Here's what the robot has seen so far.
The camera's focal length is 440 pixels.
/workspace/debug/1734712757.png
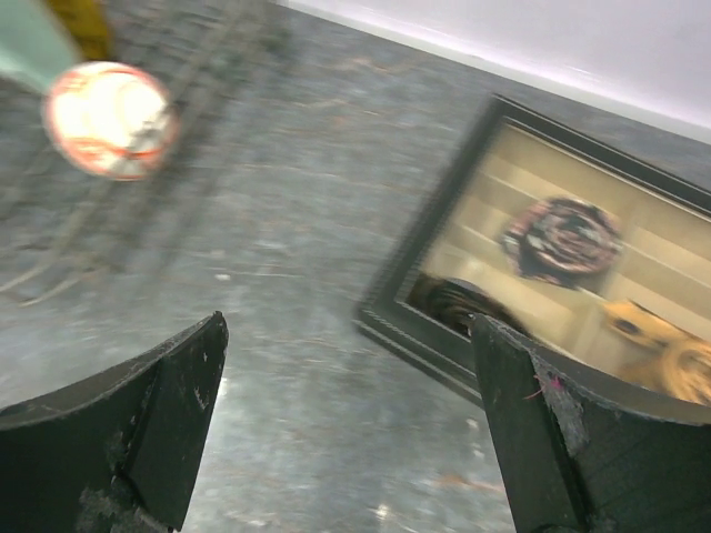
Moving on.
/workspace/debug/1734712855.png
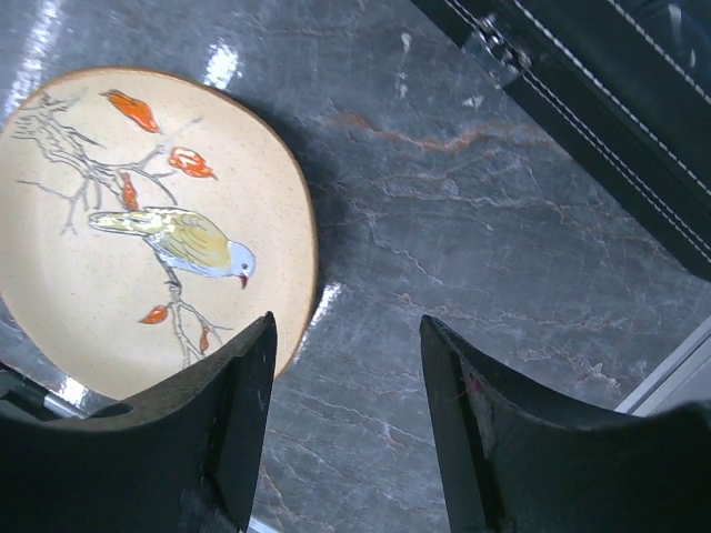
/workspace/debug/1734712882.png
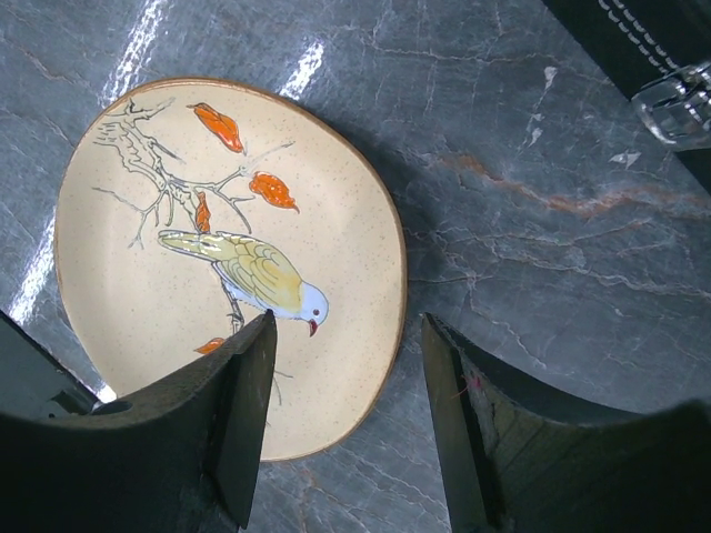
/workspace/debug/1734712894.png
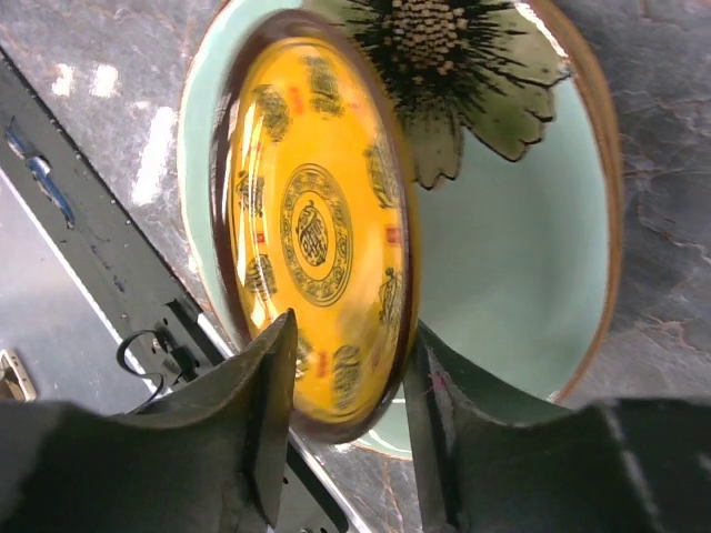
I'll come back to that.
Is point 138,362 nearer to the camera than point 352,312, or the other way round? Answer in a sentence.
Point 352,312 sits closer.

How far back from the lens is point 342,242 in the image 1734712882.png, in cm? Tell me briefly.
21.0 cm.

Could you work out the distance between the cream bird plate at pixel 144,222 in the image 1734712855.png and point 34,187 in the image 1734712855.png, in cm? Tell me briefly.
approx 6.5 cm

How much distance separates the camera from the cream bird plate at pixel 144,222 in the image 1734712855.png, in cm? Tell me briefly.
Approximately 25.8 cm.

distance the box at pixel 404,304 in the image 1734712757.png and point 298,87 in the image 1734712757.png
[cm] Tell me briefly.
~31.3 cm

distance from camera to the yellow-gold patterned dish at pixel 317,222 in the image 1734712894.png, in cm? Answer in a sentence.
I'd say 17.0 cm.

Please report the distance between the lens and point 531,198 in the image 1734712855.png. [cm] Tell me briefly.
Roughly 24.2 cm from the viewpoint.

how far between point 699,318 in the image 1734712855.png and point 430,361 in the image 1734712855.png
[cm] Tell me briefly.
About 21.4 cm, straight-line.

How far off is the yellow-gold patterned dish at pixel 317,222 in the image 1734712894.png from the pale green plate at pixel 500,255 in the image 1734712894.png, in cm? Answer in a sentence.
That's roughly 6.9 cm.

